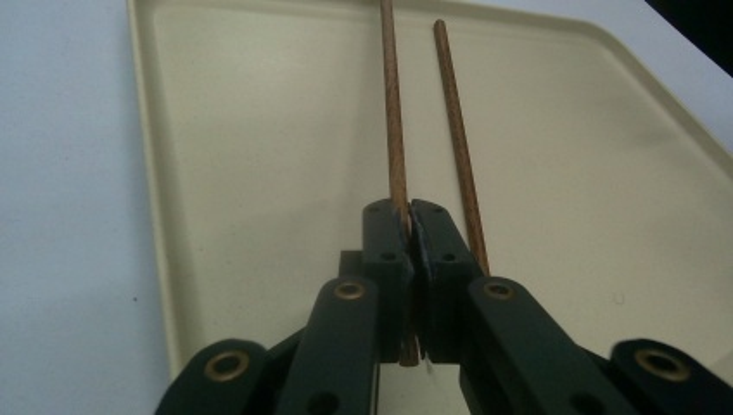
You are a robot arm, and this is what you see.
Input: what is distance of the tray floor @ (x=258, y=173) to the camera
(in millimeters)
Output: The depth is 149 millimeters.
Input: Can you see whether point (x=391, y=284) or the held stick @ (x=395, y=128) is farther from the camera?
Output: Looks like the held stick @ (x=395, y=128).
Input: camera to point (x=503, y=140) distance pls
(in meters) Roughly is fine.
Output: Point (x=503, y=140) sits about 0.22 meters away.
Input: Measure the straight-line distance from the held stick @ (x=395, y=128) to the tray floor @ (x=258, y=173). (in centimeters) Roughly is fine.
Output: approx 6 centimeters
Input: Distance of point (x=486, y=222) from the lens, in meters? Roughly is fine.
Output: Its depth is about 0.18 meters.
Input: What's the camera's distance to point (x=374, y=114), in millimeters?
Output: Around 191 millimeters.
